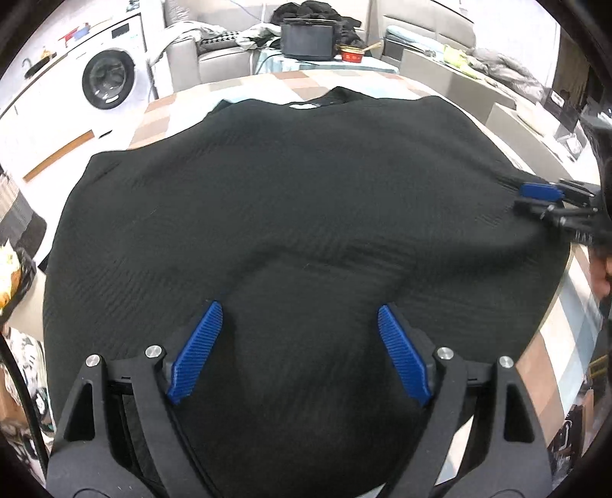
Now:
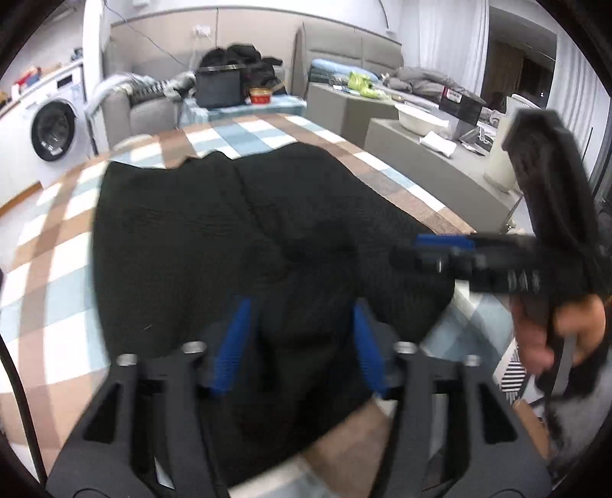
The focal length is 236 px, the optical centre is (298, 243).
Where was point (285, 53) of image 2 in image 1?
[360, 14]
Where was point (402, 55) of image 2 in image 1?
[474, 33]
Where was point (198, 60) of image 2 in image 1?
[269, 14]
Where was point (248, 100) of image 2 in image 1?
[338, 56]
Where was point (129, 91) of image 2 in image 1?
[197, 39]
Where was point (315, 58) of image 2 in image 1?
[390, 24]
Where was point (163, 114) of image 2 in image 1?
[237, 63]
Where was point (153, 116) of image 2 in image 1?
[226, 64]
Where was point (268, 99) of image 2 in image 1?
[360, 58]
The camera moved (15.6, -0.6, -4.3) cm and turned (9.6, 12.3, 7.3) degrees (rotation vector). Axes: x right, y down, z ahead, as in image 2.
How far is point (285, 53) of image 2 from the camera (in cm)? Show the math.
In image 1: (360, 14)
Lens distortion: too large to triangulate
Estimated depth ≈ 226.9 cm
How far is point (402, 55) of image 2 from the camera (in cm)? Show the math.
In image 1: (474, 33)
Lens distortion: too large to triangulate
Estimated depth ≈ 298.3 cm
